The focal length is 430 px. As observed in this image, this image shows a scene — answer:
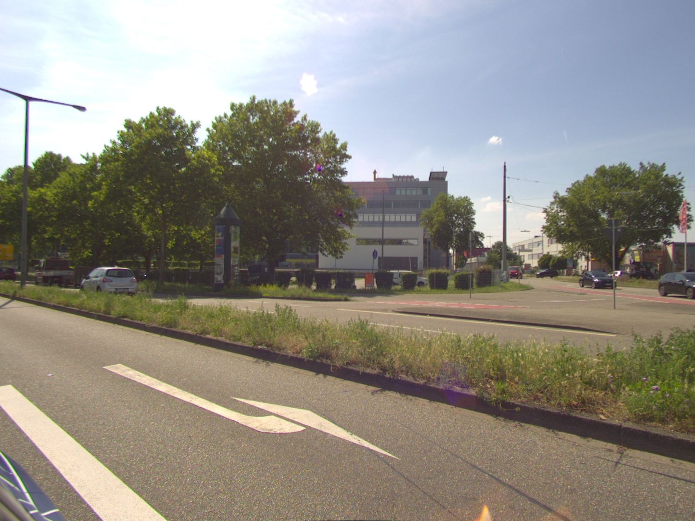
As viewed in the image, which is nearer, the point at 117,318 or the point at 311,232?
the point at 117,318

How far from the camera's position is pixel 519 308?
17921 mm

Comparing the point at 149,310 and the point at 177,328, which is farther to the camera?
the point at 149,310

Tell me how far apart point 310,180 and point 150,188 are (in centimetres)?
1166

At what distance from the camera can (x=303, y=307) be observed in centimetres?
1806

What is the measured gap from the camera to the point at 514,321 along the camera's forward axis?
41.5 ft

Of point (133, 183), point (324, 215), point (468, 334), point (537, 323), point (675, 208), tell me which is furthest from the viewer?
point (675, 208)

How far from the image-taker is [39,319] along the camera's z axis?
40.3ft

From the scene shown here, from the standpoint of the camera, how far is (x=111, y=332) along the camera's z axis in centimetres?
970

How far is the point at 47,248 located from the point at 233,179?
43.0 meters

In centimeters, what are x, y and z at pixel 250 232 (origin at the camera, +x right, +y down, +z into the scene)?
(-709, -198, 3208)

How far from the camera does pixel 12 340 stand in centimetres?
885

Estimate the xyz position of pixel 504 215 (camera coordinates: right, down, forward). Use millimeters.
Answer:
(13251, -3639, 36081)

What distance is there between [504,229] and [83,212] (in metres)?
36.4

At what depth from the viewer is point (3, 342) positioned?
8677 millimetres

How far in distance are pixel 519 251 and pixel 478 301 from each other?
1692 centimetres

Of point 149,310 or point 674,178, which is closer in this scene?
point 149,310

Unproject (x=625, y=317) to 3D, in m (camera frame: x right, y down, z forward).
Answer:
(9.23, 1.84, 14.14)

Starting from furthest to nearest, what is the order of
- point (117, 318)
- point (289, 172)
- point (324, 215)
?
point (324, 215) → point (289, 172) → point (117, 318)

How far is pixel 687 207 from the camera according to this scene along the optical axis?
7244 centimetres

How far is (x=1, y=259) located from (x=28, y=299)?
74.6 metres

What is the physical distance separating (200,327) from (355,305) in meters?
11.9

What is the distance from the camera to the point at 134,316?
417 inches
